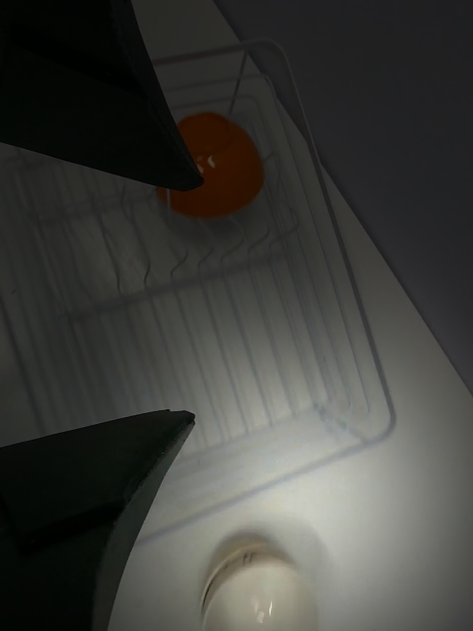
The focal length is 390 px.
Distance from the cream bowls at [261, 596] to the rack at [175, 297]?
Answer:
Estimated: 13.9 inches.
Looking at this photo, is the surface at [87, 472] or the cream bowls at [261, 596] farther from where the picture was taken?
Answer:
The cream bowls at [261, 596] is further.
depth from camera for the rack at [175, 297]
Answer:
That's 17.6 inches.
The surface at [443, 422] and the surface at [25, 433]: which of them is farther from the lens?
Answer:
Probably the surface at [443, 422].
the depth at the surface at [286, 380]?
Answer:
18.4 inches.
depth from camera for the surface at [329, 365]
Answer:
It's about 18.9 inches away.
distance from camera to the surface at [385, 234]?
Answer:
Its depth is about 18.8 inches.
